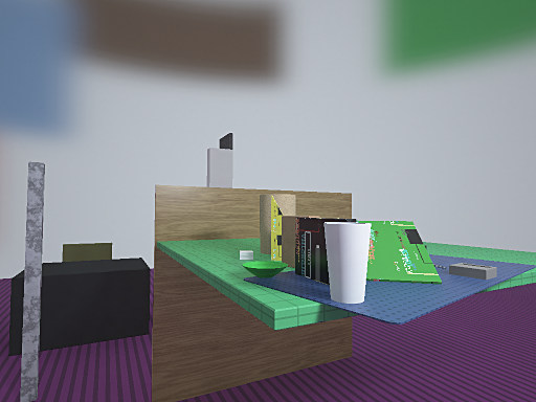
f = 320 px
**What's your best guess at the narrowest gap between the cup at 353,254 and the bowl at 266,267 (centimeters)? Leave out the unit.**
13.1

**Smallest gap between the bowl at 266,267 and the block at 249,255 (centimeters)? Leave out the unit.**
19.1

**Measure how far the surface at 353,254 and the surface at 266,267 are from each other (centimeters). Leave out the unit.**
26.0

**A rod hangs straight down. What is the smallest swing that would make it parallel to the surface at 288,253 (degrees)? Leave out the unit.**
0

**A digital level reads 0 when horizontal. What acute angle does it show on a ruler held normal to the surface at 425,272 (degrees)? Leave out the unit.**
65

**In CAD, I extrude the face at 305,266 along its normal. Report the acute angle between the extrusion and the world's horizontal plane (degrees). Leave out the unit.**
0

